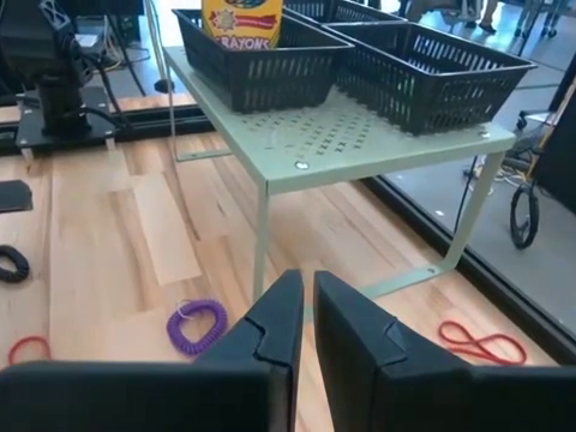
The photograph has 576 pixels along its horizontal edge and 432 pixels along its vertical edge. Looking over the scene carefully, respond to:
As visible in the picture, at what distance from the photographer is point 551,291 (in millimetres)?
1620

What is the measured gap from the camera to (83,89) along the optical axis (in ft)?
2.082

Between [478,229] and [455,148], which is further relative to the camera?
[478,229]

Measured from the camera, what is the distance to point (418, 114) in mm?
295

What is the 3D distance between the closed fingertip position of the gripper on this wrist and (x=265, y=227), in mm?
159

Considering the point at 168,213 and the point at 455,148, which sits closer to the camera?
the point at 455,148

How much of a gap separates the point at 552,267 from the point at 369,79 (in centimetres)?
182.8

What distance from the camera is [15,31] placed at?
0.438 metres

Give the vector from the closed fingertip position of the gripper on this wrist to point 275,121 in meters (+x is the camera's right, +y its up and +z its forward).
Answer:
(-0.017, 0.094, 0.201)

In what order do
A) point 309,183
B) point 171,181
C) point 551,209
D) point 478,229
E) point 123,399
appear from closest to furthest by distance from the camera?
point 123,399
point 309,183
point 171,181
point 478,229
point 551,209

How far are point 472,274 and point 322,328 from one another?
0.357m

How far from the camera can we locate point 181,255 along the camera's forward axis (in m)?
0.396

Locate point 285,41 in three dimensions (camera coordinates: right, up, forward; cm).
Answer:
(-0.3, 17.7, 39.5)

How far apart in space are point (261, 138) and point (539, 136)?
9.562ft

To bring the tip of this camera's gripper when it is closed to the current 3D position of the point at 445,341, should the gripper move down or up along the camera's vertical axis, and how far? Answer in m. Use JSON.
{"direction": "down", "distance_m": 0.090}

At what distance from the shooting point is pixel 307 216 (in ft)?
1.542

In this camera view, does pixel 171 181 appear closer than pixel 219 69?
No

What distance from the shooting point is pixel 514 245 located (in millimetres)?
1846

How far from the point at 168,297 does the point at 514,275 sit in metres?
1.715

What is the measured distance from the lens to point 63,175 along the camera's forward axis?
492 mm

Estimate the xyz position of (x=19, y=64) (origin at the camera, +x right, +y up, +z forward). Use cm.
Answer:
(-33.0, 18.7, 46.5)

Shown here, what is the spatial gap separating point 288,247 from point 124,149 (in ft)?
1.010

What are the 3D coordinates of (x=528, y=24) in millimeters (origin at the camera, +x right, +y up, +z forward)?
(2820, 2245, 4620)

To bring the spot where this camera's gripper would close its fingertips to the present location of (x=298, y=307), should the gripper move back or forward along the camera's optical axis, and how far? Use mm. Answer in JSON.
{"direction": "back", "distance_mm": 28}

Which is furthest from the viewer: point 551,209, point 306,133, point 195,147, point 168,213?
point 551,209

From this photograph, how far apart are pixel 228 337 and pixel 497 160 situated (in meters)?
0.345

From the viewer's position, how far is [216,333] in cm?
31.9
